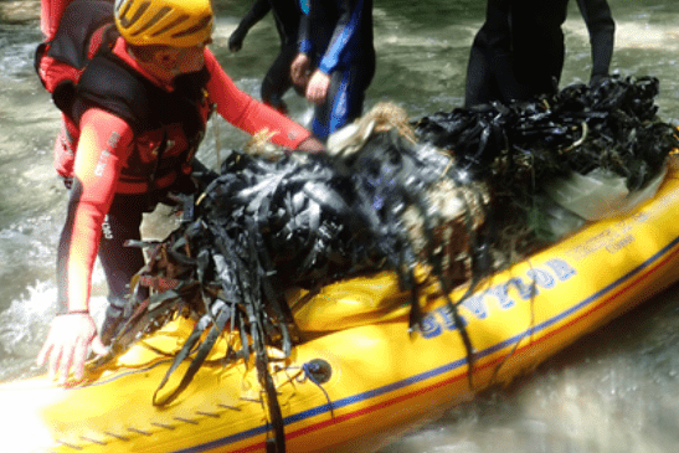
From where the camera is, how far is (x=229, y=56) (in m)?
7.73

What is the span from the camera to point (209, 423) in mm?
2411

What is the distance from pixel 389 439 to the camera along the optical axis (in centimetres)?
276

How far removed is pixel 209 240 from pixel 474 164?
119 centimetres

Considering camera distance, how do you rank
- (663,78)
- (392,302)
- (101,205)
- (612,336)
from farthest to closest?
(663,78) > (612,336) > (392,302) > (101,205)

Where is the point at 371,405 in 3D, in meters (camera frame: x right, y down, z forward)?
(0.12, 0.66, 2.59)

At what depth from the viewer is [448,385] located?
274 cm

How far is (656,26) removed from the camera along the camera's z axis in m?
8.23

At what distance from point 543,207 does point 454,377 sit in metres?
1.01

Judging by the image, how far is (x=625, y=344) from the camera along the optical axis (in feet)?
10.9

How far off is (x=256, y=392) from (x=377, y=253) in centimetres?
73

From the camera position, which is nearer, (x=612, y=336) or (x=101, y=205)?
(x=101, y=205)

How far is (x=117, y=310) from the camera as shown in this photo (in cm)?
298

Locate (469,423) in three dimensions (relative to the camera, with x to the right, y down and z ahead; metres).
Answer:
(0.55, 0.83, 2.92)

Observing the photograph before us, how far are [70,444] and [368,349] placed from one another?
1063mm

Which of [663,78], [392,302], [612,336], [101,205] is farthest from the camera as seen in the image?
[663,78]

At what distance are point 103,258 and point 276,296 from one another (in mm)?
824

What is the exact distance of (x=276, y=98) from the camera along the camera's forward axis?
184 inches

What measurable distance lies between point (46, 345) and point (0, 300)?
2.08m

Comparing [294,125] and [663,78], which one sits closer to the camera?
[294,125]

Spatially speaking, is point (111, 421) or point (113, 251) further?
point (113, 251)

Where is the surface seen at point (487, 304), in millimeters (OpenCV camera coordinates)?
(608, 322, 2859)

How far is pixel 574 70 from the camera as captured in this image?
693cm
